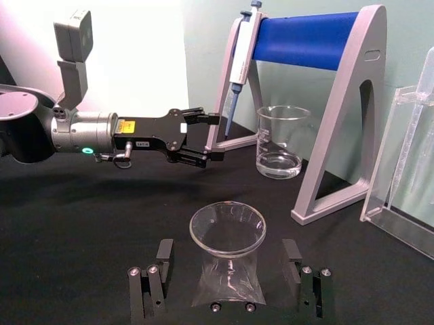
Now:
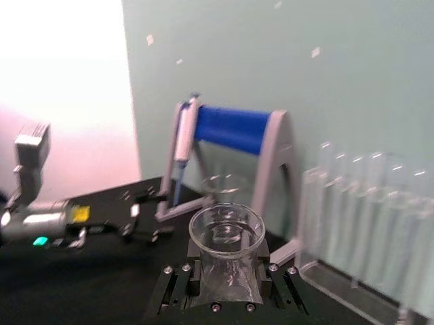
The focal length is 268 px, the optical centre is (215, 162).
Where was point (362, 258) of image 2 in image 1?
out of view
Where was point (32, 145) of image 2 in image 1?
[73, 27]
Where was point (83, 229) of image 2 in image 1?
[130, 143]
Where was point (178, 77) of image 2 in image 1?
out of view
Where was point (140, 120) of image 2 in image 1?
[192, 53]
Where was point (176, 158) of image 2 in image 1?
[231, 80]
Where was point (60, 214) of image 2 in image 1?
[106, 124]
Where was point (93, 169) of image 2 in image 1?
[144, 105]
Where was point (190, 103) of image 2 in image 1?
[250, 14]
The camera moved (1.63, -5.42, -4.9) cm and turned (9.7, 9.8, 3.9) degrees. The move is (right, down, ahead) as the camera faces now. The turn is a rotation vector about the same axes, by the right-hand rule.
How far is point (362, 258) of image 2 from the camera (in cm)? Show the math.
In image 1: out of view, so can't triangulate
Depth: about 41.9 cm
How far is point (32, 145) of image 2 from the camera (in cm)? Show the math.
In image 1: (73, 27)
Lens distortion: small
Corrected for the turn = (73, 27) rotated by (-9.7, -9.8, -3.9) degrees = (12, 80)
Parallax in y = 80 - 145 = -65 px
Pixels from centre = 80 - 162 = -82 px
Depth = (focal length * move down - pixels from centre * move ahead) / parallax = (268 * (-5.42) - (-82) * (-4.9)) / (-65) = (-1452.56 - 401.8) / (-65) = -1854.36 / (-65) = 28.5 cm
